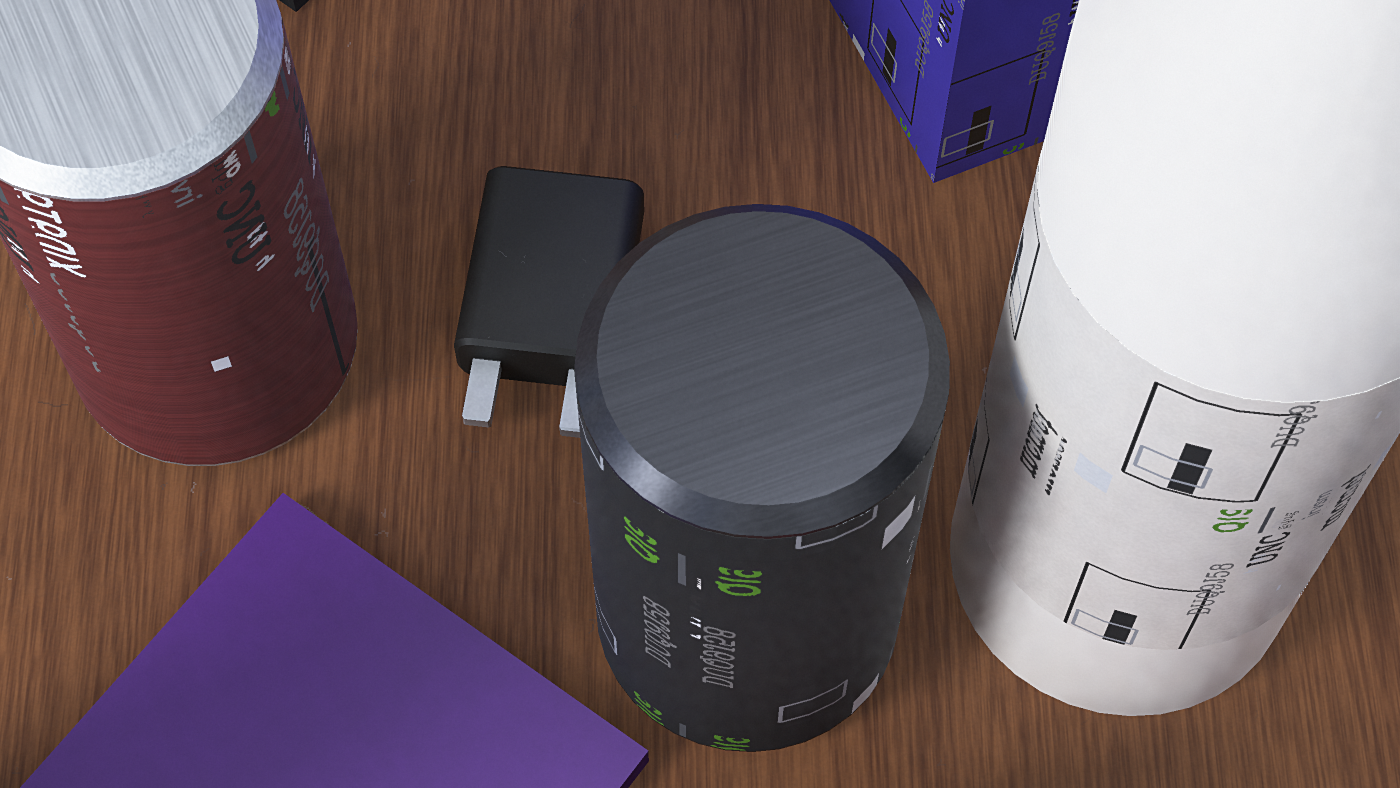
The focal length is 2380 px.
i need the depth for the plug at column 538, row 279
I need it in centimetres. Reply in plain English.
54.2cm from the camera.
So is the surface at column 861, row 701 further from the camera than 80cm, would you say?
no
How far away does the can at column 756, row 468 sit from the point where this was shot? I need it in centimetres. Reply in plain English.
It's 40.5cm away.
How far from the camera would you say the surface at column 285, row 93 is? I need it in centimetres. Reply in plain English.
It's about 45.4cm away.
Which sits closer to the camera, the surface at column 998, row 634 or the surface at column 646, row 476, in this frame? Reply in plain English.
I'd say the surface at column 646, row 476.
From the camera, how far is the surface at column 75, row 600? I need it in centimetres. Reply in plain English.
The surface at column 75, row 600 sits about 52.5cm away.
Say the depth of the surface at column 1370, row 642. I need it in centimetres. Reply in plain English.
Roughly 52.2cm.
